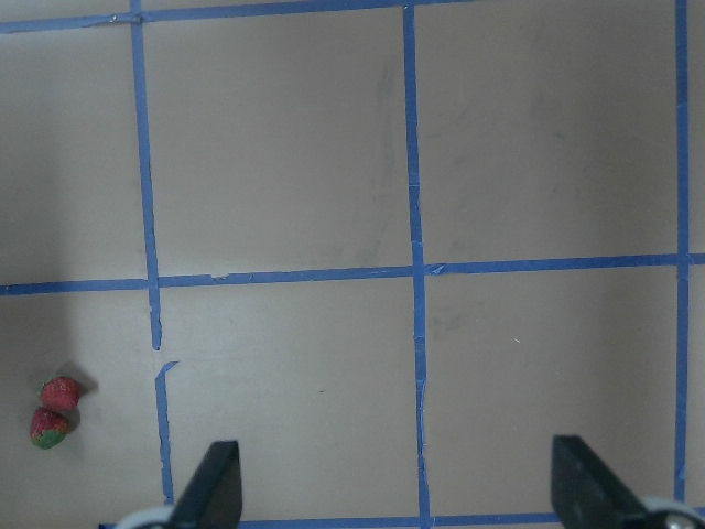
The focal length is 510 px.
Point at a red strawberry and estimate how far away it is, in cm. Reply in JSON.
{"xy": [50, 429], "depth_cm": 46.0}
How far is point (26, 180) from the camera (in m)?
0.47
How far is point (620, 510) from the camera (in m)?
0.11
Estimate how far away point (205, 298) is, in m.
0.47
